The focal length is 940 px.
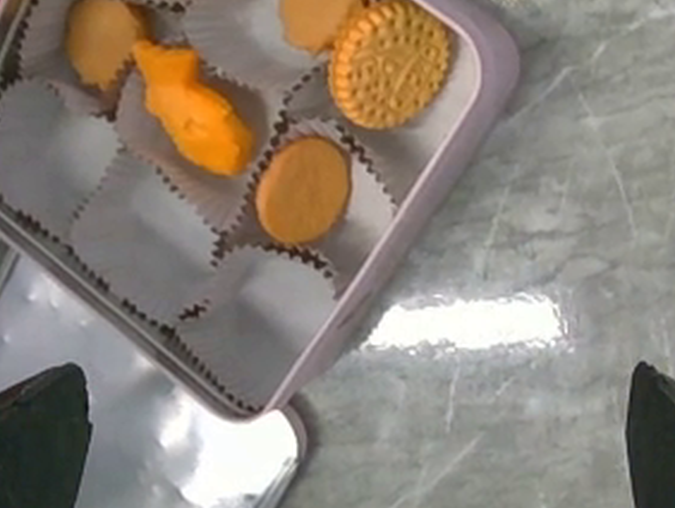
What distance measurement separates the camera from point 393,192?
353mm

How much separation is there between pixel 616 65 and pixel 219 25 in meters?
0.153

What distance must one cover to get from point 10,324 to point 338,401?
0.599 ft

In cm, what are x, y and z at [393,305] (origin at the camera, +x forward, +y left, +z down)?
(40.0, -2.4, 2.2)

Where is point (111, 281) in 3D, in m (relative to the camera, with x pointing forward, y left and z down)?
(0.411, 0.097, 0.012)

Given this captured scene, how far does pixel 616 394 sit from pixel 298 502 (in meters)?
0.160

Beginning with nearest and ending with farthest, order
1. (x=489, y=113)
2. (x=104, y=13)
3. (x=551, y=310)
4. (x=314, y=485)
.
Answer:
(x=489, y=113) → (x=551, y=310) → (x=104, y=13) → (x=314, y=485)

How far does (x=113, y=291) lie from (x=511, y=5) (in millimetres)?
202

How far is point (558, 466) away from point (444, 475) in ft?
0.169

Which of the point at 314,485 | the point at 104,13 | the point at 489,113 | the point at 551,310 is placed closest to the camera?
the point at 489,113

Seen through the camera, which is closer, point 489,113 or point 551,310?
point 489,113

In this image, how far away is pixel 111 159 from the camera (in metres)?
0.425

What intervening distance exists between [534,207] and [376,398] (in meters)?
0.111

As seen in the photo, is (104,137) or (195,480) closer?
(104,137)

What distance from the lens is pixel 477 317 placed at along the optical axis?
0.386 m

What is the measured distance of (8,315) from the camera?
48.7 centimetres

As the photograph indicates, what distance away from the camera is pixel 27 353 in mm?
487

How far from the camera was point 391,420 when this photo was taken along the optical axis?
41.2cm

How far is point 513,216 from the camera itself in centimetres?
37.1

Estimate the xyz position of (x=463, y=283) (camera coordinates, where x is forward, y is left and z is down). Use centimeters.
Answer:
(38.5, -5.2, 1.2)

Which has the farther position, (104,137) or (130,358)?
(130,358)

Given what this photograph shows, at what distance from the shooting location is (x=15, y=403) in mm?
125

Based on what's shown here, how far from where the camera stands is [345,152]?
0.376 meters
